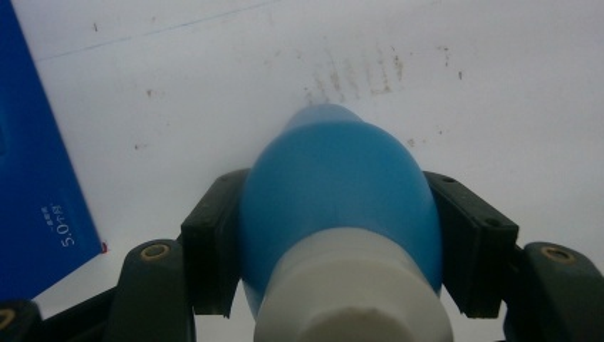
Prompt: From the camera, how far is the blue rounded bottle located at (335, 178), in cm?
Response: 7.7 cm.

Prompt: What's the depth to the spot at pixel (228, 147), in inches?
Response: 9.1 in.

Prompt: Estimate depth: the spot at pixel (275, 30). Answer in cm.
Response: 21.3 cm.

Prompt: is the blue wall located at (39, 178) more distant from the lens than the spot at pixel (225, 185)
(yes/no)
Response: Yes.

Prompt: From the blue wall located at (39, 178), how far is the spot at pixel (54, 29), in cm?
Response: 10.5 cm.

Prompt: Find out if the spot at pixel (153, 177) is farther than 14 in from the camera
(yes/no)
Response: No.

